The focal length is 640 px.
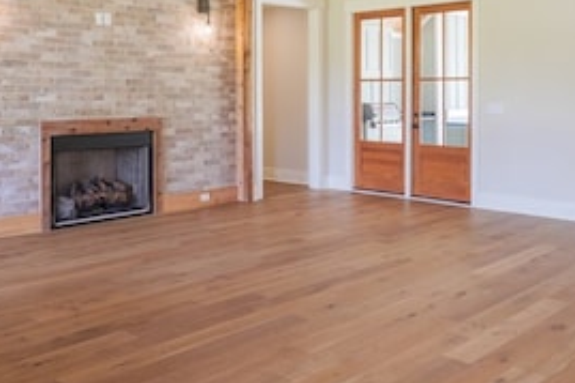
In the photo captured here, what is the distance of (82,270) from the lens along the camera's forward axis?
4894mm

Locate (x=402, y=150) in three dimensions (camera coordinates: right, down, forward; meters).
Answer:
(1.45, -0.52, 7.95)

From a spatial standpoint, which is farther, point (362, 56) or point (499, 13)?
point (362, 56)

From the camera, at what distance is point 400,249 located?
5326mm

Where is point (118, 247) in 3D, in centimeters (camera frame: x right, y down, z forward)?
(-139, 43, 560)

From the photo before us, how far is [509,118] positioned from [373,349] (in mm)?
4343

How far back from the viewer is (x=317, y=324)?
368 cm

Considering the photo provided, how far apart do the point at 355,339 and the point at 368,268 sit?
1348mm

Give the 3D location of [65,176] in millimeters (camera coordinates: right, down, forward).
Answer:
(-2172, -184, 6559)

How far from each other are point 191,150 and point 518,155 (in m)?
3.60

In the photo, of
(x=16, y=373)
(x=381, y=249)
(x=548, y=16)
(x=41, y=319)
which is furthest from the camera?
(x=548, y=16)

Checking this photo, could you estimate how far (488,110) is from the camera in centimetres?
701

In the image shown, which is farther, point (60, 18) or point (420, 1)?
point (420, 1)

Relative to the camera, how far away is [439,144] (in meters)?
7.60

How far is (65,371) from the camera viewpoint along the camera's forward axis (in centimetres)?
318

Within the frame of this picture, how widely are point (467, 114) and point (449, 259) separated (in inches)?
110

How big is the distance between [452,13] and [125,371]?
567 cm

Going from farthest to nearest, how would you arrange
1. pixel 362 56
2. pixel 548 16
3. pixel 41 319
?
pixel 362 56, pixel 548 16, pixel 41 319

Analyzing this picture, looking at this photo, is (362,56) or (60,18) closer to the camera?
(60,18)

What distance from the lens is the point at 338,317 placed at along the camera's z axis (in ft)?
12.4

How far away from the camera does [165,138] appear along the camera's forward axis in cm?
709

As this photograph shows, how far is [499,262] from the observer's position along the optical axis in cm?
490

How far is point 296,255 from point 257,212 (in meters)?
1.91
